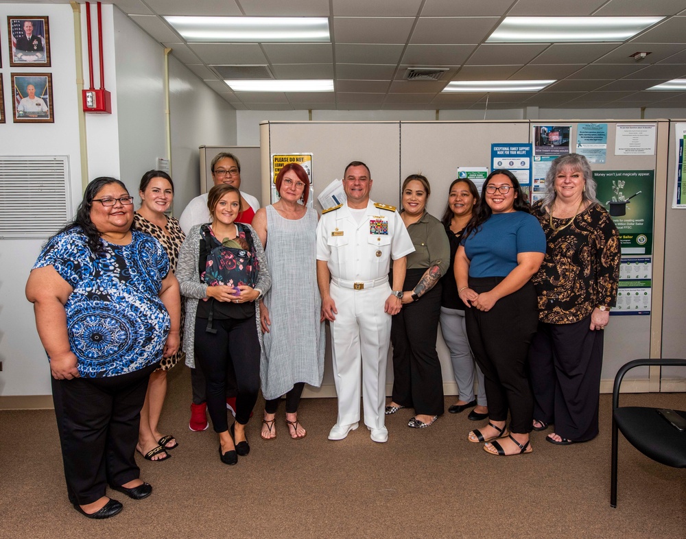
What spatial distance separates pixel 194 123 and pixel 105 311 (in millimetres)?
4456

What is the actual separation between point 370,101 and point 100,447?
6737 mm

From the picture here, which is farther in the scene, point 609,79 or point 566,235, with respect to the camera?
point 609,79

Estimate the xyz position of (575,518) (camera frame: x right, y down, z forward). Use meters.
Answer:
(1.04, 1.11, 2.15)

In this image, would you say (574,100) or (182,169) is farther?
(574,100)

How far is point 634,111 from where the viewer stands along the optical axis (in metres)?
8.52

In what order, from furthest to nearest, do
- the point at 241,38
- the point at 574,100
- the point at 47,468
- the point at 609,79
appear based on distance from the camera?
1. the point at 574,100
2. the point at 609,79
3. the point at 241,38
4. the point at 47,468

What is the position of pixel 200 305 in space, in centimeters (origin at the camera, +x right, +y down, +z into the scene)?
(-74, 19, 251)

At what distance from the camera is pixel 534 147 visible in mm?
3486

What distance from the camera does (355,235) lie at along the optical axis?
9.00 feet

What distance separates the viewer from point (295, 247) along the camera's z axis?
9.32 ft

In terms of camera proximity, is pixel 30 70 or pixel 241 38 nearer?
pixel 30 70

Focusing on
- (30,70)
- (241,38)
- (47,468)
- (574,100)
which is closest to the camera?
(47,468)

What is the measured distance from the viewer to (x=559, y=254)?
2.74m

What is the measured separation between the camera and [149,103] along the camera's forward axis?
4.38m

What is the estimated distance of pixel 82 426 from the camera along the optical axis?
2.07 meters

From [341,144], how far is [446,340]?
5.17 feet

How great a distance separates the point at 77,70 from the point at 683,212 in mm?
4551

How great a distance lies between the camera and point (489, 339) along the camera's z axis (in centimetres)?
265

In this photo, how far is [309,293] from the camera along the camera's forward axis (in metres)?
2.87

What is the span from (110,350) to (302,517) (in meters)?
1.12

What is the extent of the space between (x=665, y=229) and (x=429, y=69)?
3.37 metres

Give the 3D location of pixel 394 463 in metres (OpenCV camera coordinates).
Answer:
(0.28, 1.06, 2.63)
